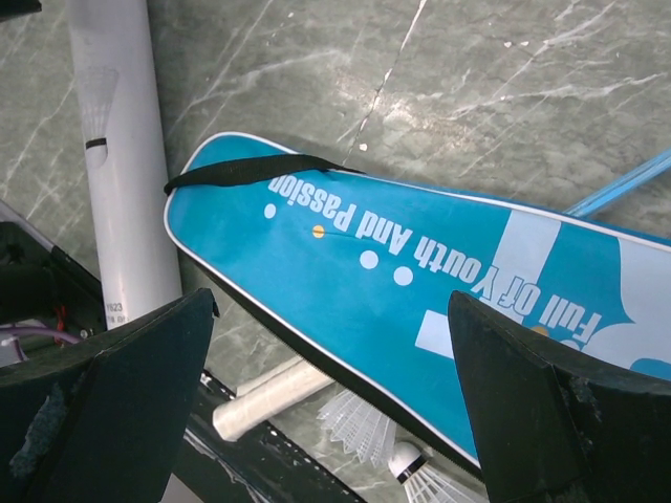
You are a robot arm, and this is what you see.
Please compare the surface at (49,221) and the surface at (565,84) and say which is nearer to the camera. That's the surface at (565,84).
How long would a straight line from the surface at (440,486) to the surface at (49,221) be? Approximately 48.4 cm.
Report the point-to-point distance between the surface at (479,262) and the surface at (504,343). My estimate is 15.6 cm.
